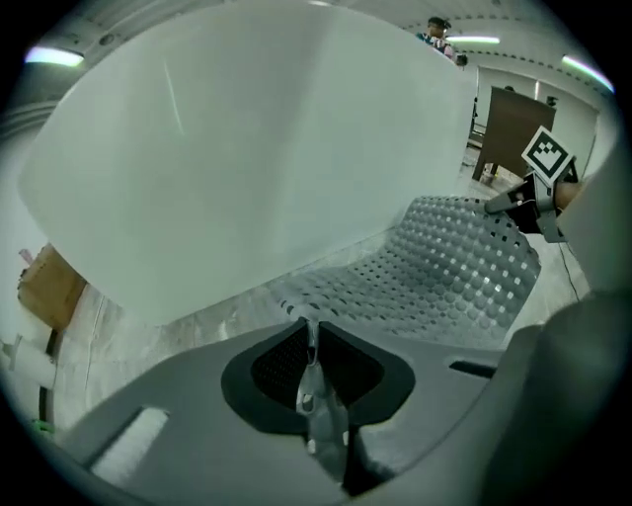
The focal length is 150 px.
Q1. The spot at pixel 355,194 — depth? [inches] Return JSON.
A1. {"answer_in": 14.6}

Q2. The spot at pixel 194,228 — depth? [inches] Return JSON.
A2. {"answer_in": 10.0}

Q3. The spot at pixel 340,204 — depth? [inches] Return JSON.
A3. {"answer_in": 14.7}

Q4. The spot at pixel 230,173 — depth? [inches] Return JSON.
A4. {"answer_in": 9.0}

Q5. The spot at pixel 181,176 — depth? [inches] Return JSON.
A5. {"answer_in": 7.5}

Q6. The spot at pixel 288,136 — depth? [inches] Return JSON.
A6. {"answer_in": 9.1}

